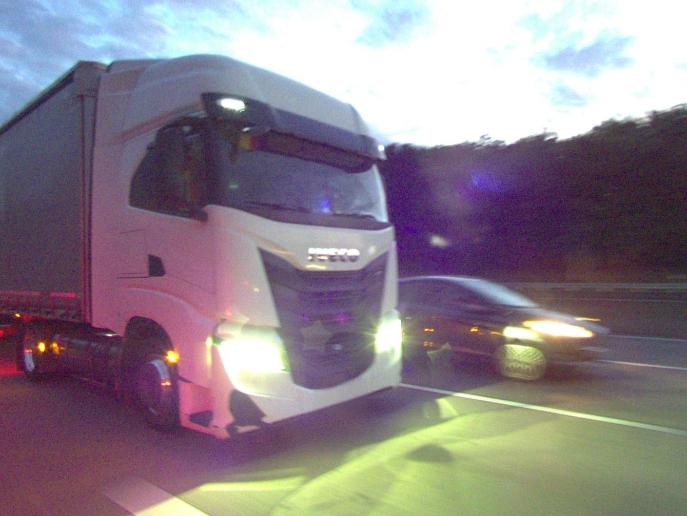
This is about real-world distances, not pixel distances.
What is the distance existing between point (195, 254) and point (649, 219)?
117ft

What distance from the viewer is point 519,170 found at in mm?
38907

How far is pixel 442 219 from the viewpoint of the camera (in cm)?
4312

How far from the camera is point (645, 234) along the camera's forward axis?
108 ft

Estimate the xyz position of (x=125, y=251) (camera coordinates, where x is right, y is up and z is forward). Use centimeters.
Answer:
(-241, 7, 545)

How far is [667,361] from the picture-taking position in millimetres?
7846

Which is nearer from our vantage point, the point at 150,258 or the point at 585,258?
the point at 150,258

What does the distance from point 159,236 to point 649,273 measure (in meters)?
36.2

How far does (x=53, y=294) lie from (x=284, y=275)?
303 centimetres

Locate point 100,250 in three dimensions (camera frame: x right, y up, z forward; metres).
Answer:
(-2.72, 0.08, 5.51)

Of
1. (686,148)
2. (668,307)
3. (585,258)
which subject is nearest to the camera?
(668,307)

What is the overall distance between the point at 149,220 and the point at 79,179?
84cm

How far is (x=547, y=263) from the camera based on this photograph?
38.5 meters

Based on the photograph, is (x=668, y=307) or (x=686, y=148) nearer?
(x=668, y=307)

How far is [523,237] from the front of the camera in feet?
128

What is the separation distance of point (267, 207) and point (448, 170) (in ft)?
130

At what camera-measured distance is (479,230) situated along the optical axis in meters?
42.4

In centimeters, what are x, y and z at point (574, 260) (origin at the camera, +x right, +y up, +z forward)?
(1759, -17, 3672)

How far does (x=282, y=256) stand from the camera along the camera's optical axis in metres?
6.90

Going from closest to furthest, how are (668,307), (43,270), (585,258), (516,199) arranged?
(43,270), (668,307), (585,258), (516,199)

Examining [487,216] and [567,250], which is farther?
[487,216]

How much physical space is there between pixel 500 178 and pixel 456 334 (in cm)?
3496

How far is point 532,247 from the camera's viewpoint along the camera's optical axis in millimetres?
38631
